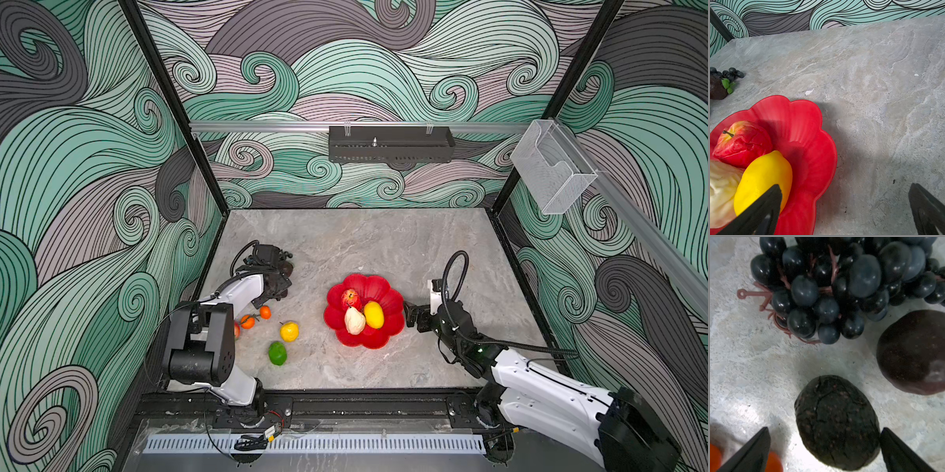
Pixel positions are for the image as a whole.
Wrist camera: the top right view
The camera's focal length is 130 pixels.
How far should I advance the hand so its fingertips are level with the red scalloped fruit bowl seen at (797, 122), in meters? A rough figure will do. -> The red scalloped fruit bowl seen at (797, 122): 0.15 meters.
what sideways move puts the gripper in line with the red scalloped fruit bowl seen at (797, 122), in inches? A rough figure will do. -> 3 inches left, more or less.
